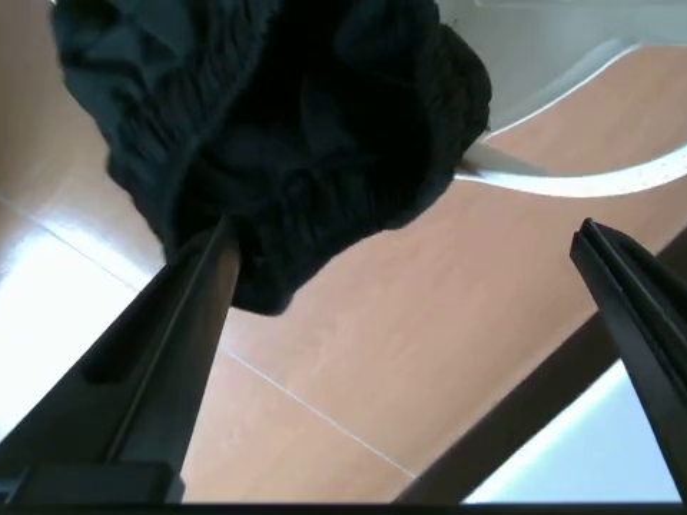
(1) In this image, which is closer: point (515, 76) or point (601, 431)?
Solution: Point (515, 76).
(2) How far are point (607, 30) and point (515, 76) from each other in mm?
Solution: roughly 62 mm
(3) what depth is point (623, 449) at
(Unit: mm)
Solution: 565 mm.
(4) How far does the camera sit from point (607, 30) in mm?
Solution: Close to 291 mm.
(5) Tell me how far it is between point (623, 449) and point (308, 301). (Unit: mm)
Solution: Roughly 447 mm in a straight line.
